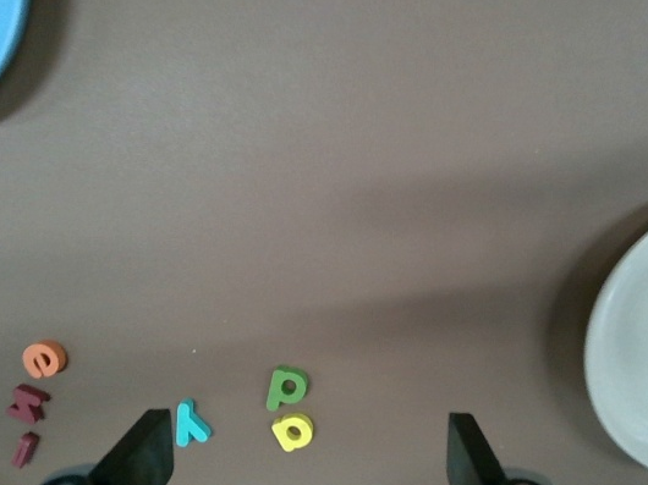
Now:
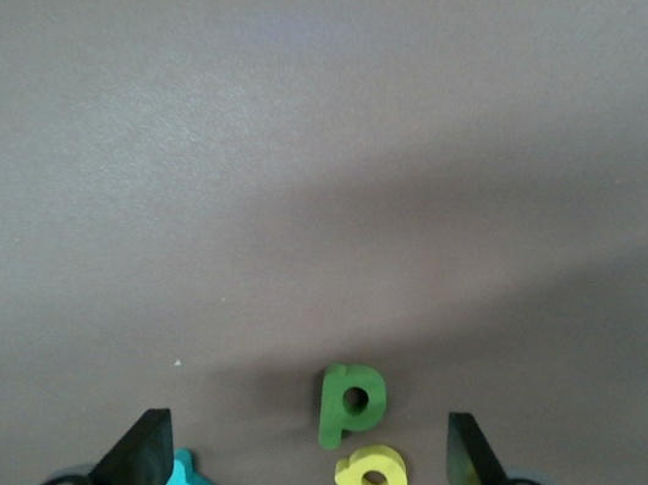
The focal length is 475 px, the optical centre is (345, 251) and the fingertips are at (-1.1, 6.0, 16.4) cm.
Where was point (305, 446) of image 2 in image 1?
[258, 406]
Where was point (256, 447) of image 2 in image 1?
[230, 402]
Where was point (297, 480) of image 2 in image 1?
[251, 424]
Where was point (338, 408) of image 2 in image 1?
[279, 390]
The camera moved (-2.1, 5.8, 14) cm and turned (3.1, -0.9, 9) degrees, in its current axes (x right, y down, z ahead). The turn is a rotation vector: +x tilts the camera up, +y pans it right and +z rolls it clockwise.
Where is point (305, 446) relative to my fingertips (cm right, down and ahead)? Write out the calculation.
Match in image 1: (258, 406)
Lens distortion: small
Corrected for the turn = (258, 406) rotated by (-3.1, 0.9, -9) degrees = (292, 446)
Parallax in x = 292 - 305 = -13 px
Pixels from centre = 292 - 345 = -53 px
Depth = (focal length × move right - pixels from centre × move ahead) / parallax = (475 × (-2.1) - (-53) × 14) / (-13) = (-997.5 - (-742)) / (-13) = -255.5 / (-13) = 19.7 cm
Right of the camera = (x - centre x) × depth / focal length = (305 - 345) × 19.7 / 475 = -1.7 cm
Down from the camera = (y - centre y) × depth / focal length = (446 - 251) × 19.7 / 475 = 8.1 cm
From the fingertips = (right, down, depth) - fingertips = (-1.7, 8.1, 19.7) - (-1.1, 6.0, 16.4) = (-0.6, 2.1, 3.3) cm
Between the fingers? no
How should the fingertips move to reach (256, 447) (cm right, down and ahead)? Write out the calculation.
Match in image 1: (230, 402)
Lens distortion: small
Corrected for the turn = (230, 402) rotated by (-3.1, 0.9, -9) degrees = (263, 446)
Parallax in x = 263 - 256 = 7 px, too small to triangulate
Depth ≈ 19.0 cm
Right of the camera = (x - centre x) × depth / focal length = (256 - 345) × 19.0 / 475 = -3.6 cm
Down from the camera = (y - centre y) × depth / focal length = (447 - 251) × 19.0 / 475 = 7.8 cm
From the fingertips = (right, down, depth) - fingertips = (-3.6, 7.8, 19.0) - (-1.1, 6.0, 16.4) = (-2.5, 1.8, 2.6) cm
Between the fingers? no
